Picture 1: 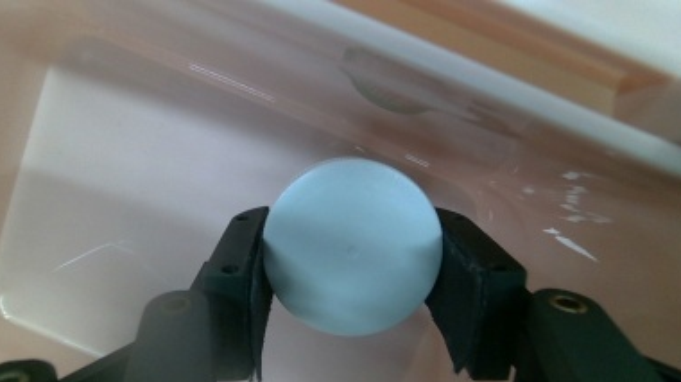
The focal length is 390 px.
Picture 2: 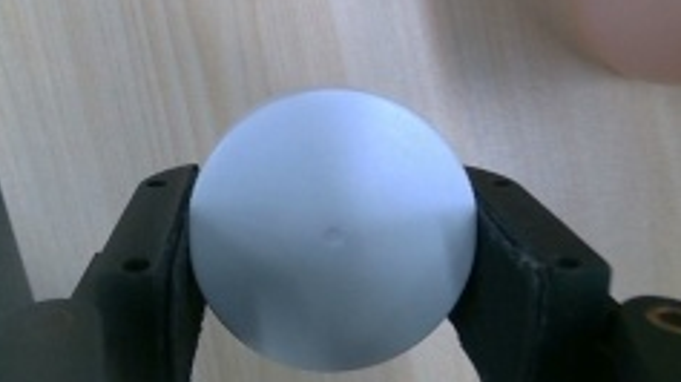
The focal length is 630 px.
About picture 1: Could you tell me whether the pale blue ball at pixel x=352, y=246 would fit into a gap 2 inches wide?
Yes

